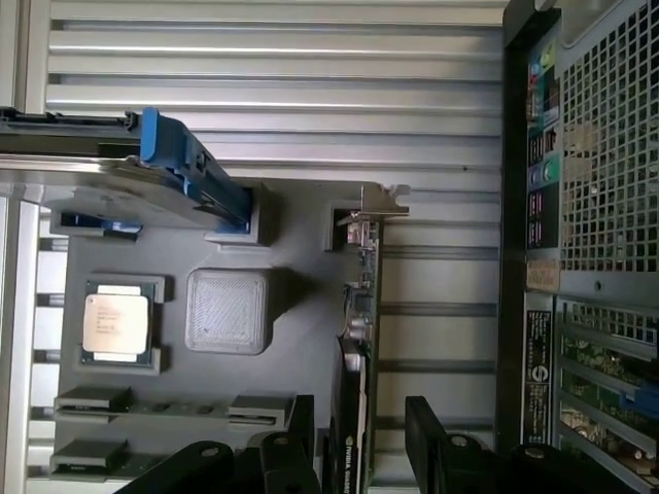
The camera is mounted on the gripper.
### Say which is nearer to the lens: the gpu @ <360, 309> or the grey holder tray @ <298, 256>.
the gpu

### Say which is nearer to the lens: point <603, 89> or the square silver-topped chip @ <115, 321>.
point <603, 89>

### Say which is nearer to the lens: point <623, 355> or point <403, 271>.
point <623, 355>

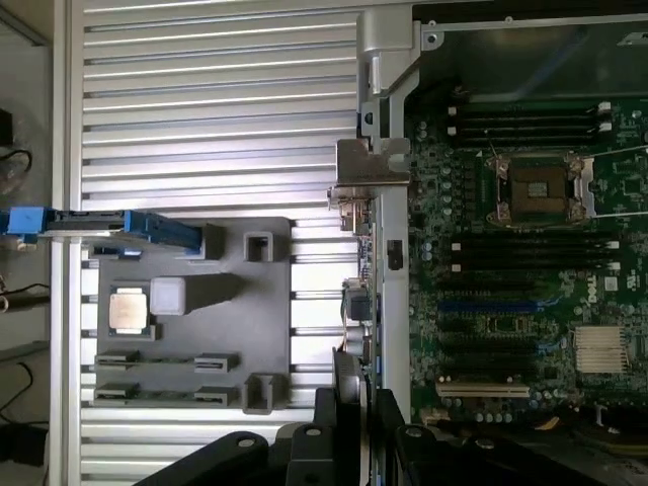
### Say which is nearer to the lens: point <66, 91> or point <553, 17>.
point <553, 17>

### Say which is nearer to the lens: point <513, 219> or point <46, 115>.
point <513, 219>

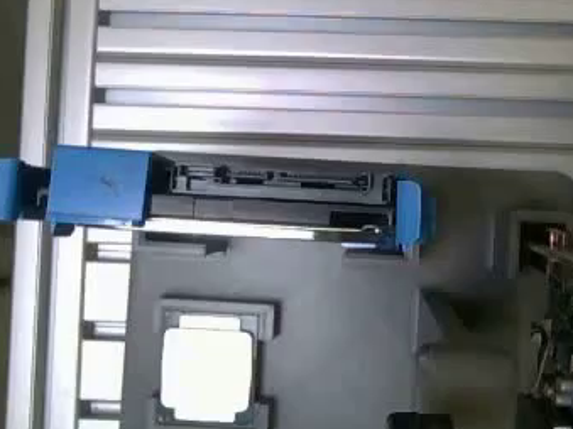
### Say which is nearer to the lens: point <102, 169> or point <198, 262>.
point <102, 169>

